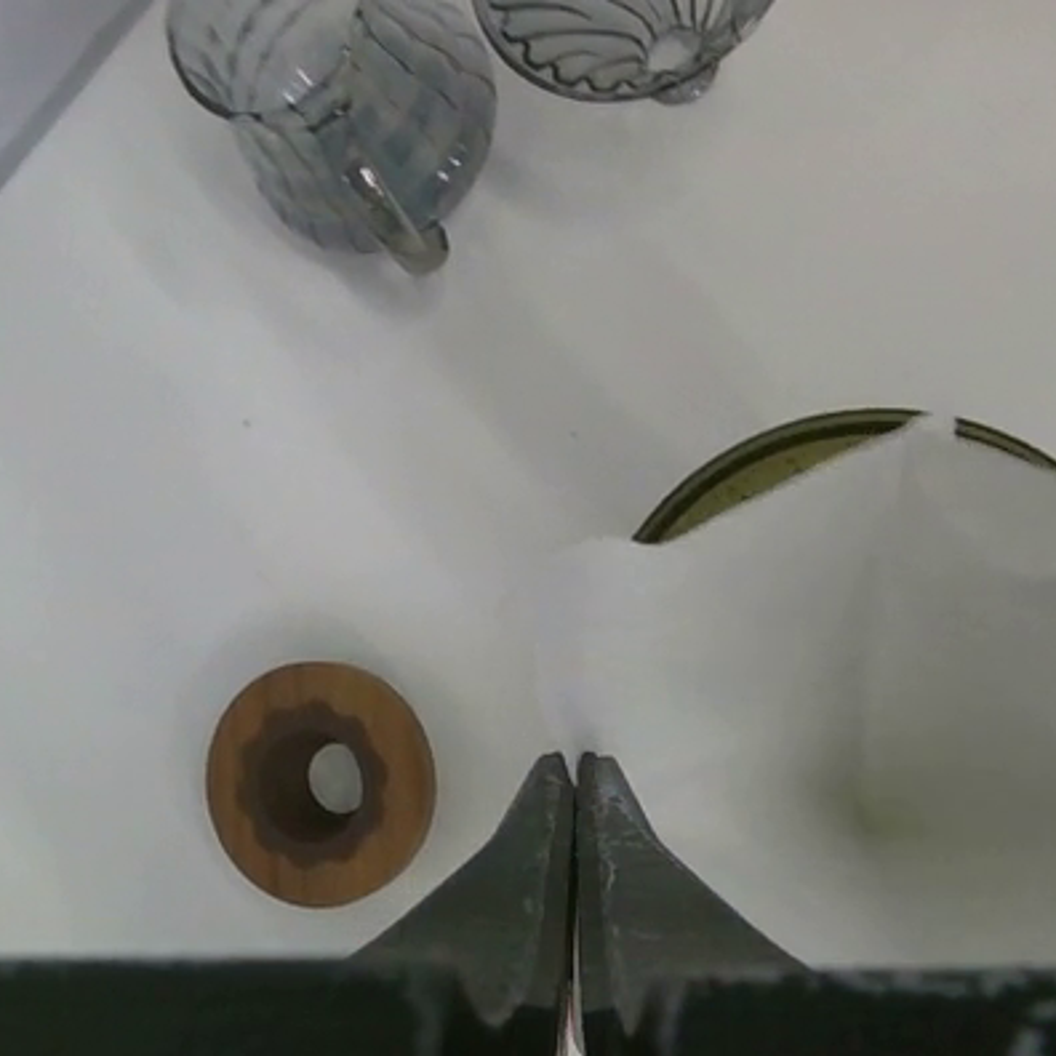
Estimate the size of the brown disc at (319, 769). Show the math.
Actual size ≈ 9.7 cm
Opposite edges: (308, 665), (334, 904)
Size in pixels = sqrt((334 - 308)^2 + (904 - 665)^2) = 240 px
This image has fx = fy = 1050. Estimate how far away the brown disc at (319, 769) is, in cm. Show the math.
Distance = focal length * actual size / size in pixels = 1050 * 9.7 / 240 = 42.4 cm
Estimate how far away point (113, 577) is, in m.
0.476
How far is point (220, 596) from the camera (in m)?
0.461
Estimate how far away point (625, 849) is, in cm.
10.4
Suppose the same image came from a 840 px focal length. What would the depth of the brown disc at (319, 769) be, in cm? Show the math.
Distance = focal length * actual size / size in pixels = 840 * 9.7 / 240 = 33.9 cm
